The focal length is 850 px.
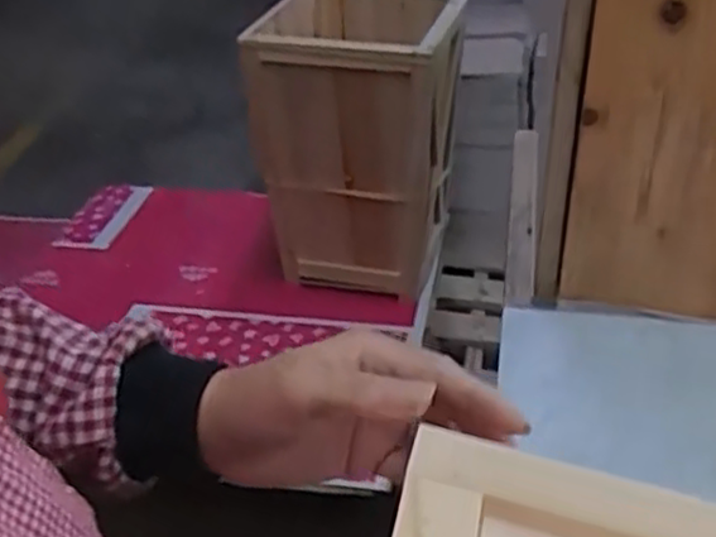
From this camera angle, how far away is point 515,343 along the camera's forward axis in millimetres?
734

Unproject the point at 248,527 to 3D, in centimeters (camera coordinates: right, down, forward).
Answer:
(-14.0, 33.1, 109.8)

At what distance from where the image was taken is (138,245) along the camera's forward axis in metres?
1.38

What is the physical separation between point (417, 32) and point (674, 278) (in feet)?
2.16

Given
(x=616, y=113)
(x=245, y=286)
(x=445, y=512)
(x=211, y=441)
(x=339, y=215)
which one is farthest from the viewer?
(x=245, y=286)

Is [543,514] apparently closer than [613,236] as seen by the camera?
Yes

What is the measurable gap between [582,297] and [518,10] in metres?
1.29

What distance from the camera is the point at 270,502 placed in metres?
1.12

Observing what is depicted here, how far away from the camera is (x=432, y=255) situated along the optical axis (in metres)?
1.28

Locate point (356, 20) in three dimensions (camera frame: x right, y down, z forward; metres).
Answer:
(-0.002, -0.369, 1.255)

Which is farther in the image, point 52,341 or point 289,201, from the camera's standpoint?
point 289,201

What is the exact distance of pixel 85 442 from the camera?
40.7cm

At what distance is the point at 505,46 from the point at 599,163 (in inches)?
47.13

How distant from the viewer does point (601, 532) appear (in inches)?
10.41

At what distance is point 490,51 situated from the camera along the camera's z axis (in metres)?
1.77

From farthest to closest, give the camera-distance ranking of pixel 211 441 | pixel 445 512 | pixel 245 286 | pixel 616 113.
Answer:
pixel 245 286 → pixel 616 113 → pixel 211 441 → pixel 445 512

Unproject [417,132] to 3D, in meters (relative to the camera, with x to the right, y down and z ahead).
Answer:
(0.077, -0.176, 1.089)

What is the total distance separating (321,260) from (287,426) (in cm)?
83.9

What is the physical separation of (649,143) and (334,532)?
68.2 centimetres

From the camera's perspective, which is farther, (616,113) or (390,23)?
(390,23)

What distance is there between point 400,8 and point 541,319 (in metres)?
0.65

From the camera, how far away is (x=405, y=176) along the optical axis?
112.3 cm

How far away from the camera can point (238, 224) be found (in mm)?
1367
